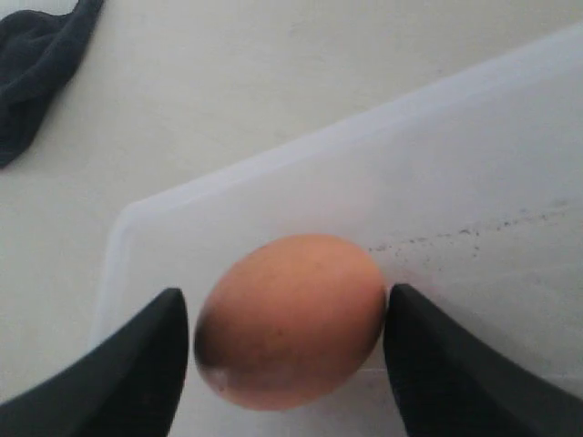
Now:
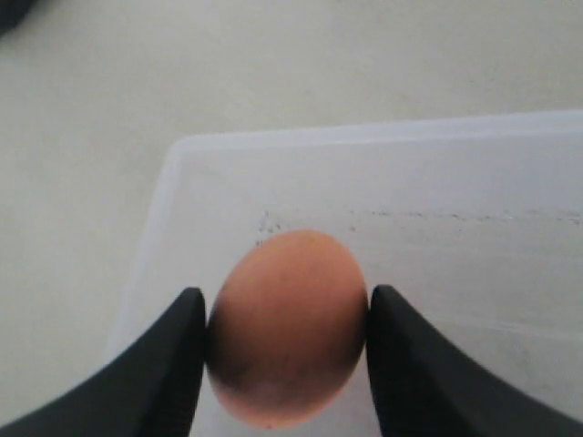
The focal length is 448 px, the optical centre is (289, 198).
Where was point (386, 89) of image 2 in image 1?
[335, 101]
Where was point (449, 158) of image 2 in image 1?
[415, 157]
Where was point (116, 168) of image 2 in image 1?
[97, 260]
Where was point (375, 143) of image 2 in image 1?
[333, 162]
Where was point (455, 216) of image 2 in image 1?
[435, 223]
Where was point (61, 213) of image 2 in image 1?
[54, 320]
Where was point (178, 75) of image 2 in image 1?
[145, 149]
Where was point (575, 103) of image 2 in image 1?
[547, 48]
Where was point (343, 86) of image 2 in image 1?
[293, 112]
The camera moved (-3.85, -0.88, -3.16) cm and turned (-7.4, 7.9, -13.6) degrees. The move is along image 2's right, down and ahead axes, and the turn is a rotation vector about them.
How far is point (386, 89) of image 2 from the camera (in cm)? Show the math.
In image 1: (335, 101)
Lens distortion: small
Corrected for the turn = (335, 101) rotated by (7.4, -7.9, 13.6) degrees = (303, 47)
Parallax in x = 303 − 386 = -83 px
Pixels from centre = 303 − 289 = 14 px
Depth = (focal length × move right − pixels from centre × move ahead) ÷ parallax = (448 × (-3.85) − 14 × (-3.16)) ÷ (-83) = (-1724.8 − (-44.24)) ÷ (-83) = -1680.56 ÷ (-83) = 20.2 cm
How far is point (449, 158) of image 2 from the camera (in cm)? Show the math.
In image 1: (415, 157)
Lens distortion: small
Corrected for the turn = (415, 157) rotated by (7.4, -7.9, 13.6) degrees = (365, 124)
Parallax in x = 365 − 449 = -84 px
Pixels from centre = 365 − 289 = 76 px
Depth = (focal length × move right − pixels from centre × move ahead) ÷ parallax = (448 × (-3.85) − 76 × (-3.16)) ÷ (-84) = (-1724.8 − (-240.16)) ÷ (-84) = -1484.64 ÷ (-84) = 17.7 cm
